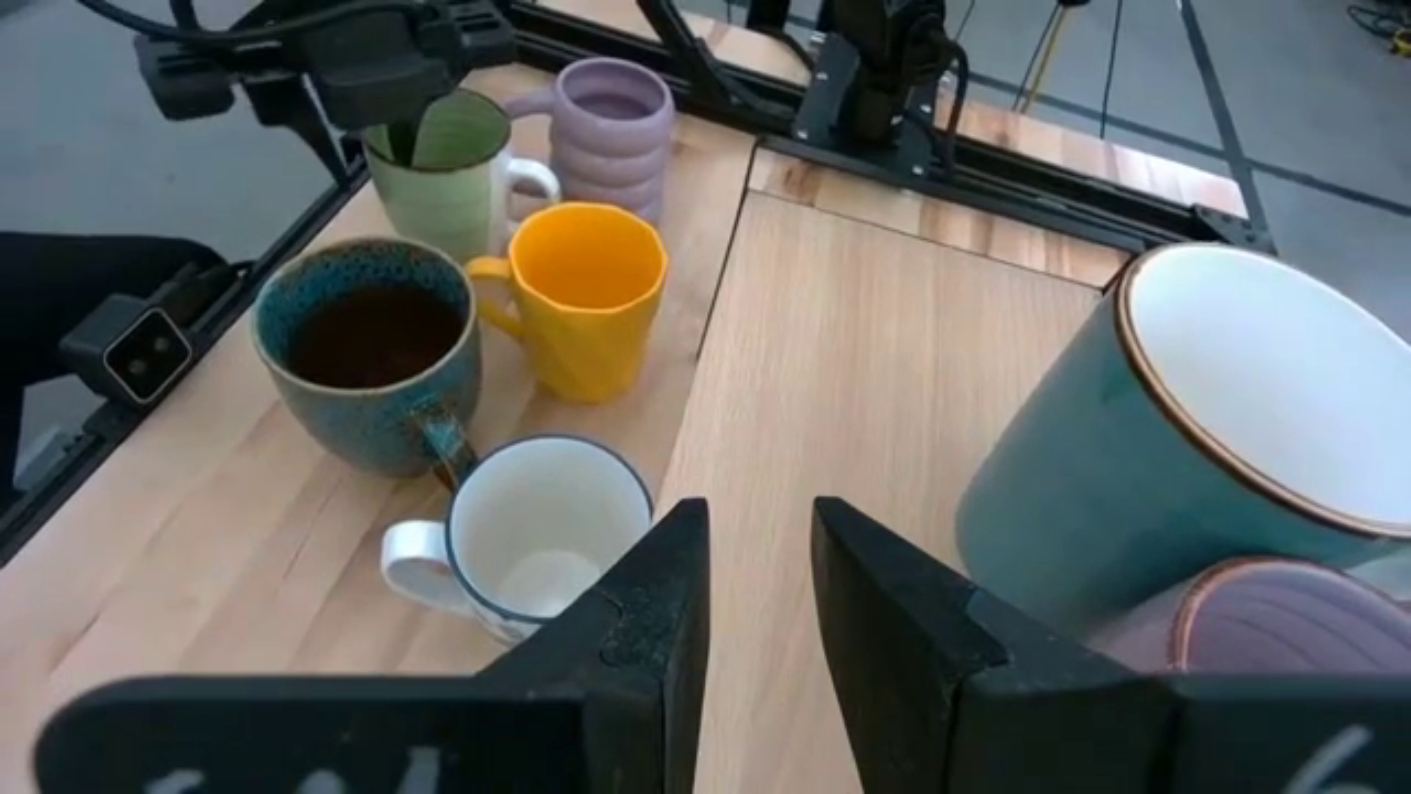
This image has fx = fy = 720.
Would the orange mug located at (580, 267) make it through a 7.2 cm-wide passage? nope
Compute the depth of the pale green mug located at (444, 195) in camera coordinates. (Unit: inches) 16.7 in
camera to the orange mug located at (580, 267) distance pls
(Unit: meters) 0.440 m
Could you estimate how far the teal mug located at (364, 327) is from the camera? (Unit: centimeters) 38.7 cm
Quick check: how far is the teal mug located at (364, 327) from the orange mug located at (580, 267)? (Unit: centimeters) 12.8 cm
